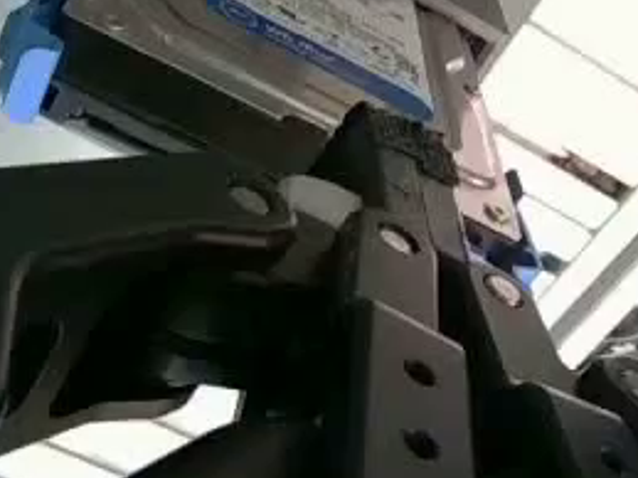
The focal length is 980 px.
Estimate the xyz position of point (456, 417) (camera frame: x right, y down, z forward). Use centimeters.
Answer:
(1.3, 1.7, 9.1)

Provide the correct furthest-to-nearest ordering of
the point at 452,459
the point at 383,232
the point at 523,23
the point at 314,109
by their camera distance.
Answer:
the point at 523,23
the point at 314,109
the point at 383,232
the point at 452,459

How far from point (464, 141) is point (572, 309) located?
20.2 centimetres

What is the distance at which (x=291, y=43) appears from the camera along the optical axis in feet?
0.713

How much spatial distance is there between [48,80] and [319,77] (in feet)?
0.196

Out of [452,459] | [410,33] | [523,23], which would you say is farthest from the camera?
[523,23]

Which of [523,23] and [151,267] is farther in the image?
[523,23]

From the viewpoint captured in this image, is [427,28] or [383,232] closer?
[383,232]

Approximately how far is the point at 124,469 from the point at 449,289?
37.0cm

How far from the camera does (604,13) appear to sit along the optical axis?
0.336 metres

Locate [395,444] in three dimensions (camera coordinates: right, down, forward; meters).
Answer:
(0.007, 0.018, 0.084)

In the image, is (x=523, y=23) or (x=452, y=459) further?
(x=523, y=23)

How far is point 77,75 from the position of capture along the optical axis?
0.601ft

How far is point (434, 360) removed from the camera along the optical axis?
0.098 meters

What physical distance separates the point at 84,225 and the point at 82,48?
94 mm

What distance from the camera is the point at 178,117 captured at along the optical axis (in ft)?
0.616

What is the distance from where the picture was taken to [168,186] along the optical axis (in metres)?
0.109

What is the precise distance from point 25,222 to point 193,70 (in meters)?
0.097

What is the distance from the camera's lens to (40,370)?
0.322 ft

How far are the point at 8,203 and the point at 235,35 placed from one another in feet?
0.386

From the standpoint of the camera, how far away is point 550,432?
0.316 ft

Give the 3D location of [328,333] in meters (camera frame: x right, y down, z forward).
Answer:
(0.001, 0.010, 0.106)

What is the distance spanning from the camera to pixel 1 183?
95 mm
